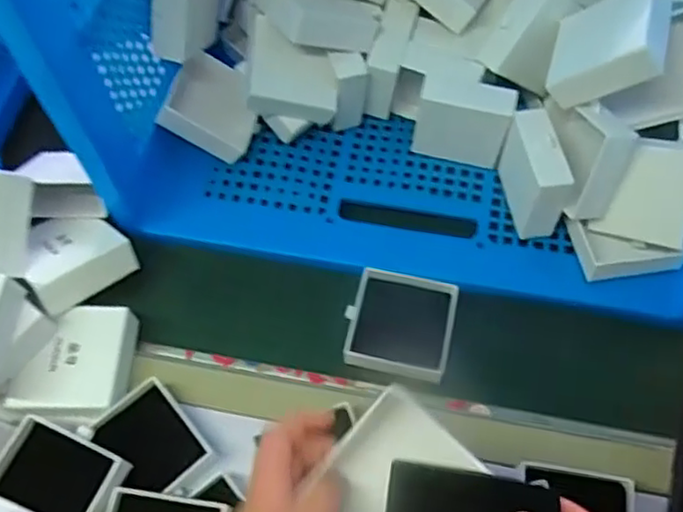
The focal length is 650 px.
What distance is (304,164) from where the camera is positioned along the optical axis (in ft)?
2.265

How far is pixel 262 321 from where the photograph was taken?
62.1 centimetres

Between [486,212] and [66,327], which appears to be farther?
[486,212]

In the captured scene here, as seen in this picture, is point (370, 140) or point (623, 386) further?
point (370, 140)

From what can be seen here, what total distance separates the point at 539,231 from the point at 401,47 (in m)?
0.226

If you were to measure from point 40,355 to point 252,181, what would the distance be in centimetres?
26.1

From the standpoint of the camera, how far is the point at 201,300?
625 millimetres

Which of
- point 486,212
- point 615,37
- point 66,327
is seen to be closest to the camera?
point 615,37

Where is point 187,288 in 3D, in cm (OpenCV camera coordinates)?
(-14.8, 3.2, 62.6)

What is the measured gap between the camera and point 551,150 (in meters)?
0.588

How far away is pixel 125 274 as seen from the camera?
2.040 ft

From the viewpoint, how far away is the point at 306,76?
25.45 inches

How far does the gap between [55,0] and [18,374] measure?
1.035 feet

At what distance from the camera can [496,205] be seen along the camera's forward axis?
661 mm

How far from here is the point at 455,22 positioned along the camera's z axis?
650 millimetres

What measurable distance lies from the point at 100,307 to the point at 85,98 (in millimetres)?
187

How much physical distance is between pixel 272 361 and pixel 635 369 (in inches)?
13.94

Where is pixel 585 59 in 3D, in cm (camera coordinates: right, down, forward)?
(20.5, -16.5, 54.8)

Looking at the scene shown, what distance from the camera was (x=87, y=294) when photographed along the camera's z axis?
605mm

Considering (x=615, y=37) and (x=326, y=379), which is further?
(x=326, y=379)

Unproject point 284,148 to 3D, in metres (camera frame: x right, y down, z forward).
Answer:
(-0.060, -0.115, 0.695)

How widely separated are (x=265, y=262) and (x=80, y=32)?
0.822 feet

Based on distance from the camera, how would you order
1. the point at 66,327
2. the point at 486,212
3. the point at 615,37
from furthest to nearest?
1. the point at 486,212
2. the point at 66,327
3. the point at 615,37
